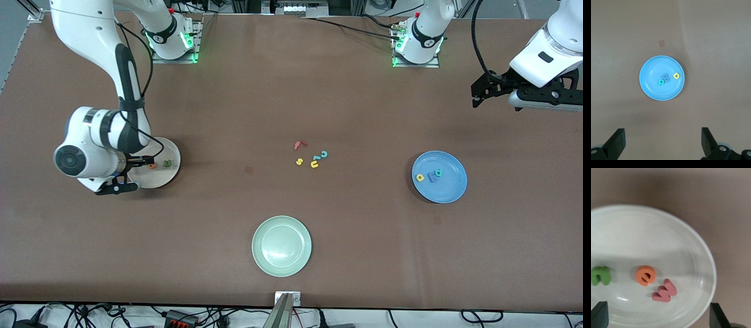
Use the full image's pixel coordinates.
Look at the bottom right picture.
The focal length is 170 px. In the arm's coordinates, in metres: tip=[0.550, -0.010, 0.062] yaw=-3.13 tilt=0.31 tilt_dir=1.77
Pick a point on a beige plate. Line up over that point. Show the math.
Beige plate: at (702, 252)
Going straight down, the gripper lands at: (660, 269)
Offset right in the image ≈ 0.050 m
Offset up in the image ≈ 0.030 m
Image right, in the arm's axes = (cos(yaw), sin(yaw)) = (cos(-3.13), sin(-3.13)) = (-1.000, -0.012)
Image up, in the arm's axes = (-sin(yaw), cos(yaw)) = (0.012, -1.000)
Move = offset right × image right + offset up × image up = 0.050 × (-1.000, -0.012) + 0.030 × (0.012, -1.000) = (-0.050, -0.031) m
Goal = tip + move = (0.550, -0.010) + (-0.050, -0.031) = (0.500, -0.041) m
Length of the move = √((-0.050)² + (-0.031)²) = 0.059 m
Lined up before the move (within 0.02 m)? 0.059 ≥ 0.02, so no
